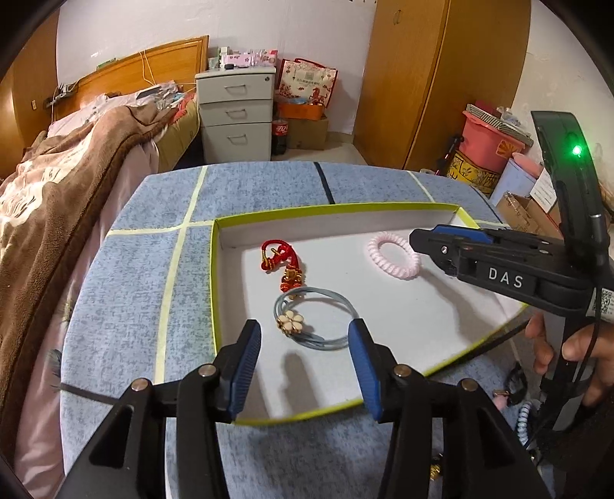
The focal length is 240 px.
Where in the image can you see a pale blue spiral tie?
(523, 422)

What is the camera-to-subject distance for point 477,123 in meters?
0.643

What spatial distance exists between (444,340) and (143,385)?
0.656ft

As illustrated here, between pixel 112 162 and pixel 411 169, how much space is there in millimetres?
1176

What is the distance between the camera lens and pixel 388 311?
0.176 m

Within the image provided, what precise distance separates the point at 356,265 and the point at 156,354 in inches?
6.90

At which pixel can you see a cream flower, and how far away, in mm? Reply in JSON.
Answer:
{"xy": [290, 322], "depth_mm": 146}

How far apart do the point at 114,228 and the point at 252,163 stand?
0.198m

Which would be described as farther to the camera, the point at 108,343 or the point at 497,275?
the point at 108,343

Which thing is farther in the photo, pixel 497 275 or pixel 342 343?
pixel 342 343

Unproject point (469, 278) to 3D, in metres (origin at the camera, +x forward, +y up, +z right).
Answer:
(0.103, -0.007, 0.088)

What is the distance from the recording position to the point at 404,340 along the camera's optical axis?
0.527 feet

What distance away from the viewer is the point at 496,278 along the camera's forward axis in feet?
0.290

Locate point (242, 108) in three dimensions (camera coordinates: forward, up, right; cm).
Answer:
(97.3, 78.8, -30.8)

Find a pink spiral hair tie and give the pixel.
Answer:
[391, 257]

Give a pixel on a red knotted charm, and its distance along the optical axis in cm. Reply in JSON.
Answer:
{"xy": [281, 260], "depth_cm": 19.2}

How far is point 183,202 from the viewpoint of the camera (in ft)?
0.777

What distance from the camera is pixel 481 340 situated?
0.127m

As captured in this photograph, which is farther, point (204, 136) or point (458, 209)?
point (204, 136)

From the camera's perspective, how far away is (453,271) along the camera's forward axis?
20.2 centimetres

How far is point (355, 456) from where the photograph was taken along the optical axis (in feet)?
0.351
